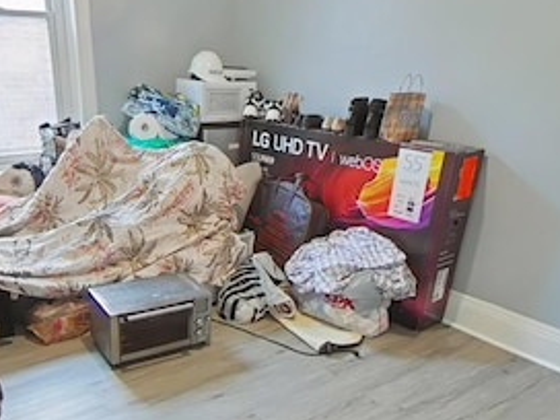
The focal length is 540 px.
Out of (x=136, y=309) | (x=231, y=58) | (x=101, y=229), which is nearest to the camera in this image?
(x=136, y=309)

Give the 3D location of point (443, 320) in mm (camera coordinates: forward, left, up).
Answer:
(2753, -772, -563)

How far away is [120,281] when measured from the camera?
2.36 metres

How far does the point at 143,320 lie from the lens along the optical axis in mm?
2114

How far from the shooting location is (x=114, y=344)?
2055 mm

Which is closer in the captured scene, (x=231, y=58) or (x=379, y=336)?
(x=379, y=336)

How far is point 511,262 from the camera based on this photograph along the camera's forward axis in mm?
2558

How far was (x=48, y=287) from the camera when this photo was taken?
2234mm

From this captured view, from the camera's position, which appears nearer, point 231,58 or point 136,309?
point 136,309

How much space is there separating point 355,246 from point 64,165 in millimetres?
1465

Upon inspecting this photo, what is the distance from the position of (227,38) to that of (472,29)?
1725 mm

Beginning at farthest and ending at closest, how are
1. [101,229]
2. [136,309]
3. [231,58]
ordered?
1. [231,58]
2. [101,229]
3. [136,309]

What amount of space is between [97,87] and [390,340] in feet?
7.48

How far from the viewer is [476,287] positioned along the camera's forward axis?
105 inches

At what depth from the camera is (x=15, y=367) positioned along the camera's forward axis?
2016mm

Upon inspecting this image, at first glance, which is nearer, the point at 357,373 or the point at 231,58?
the point at 357,373

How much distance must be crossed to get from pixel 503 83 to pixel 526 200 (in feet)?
1.63

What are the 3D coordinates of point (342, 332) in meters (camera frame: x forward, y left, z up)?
(2.49, -0.27, -0.58)

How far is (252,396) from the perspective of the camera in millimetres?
1980

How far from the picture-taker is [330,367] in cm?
225

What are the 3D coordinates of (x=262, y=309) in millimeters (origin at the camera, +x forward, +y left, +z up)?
(2611, 100, -500)

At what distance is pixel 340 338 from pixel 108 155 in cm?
146

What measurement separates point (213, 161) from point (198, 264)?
0.53 meters
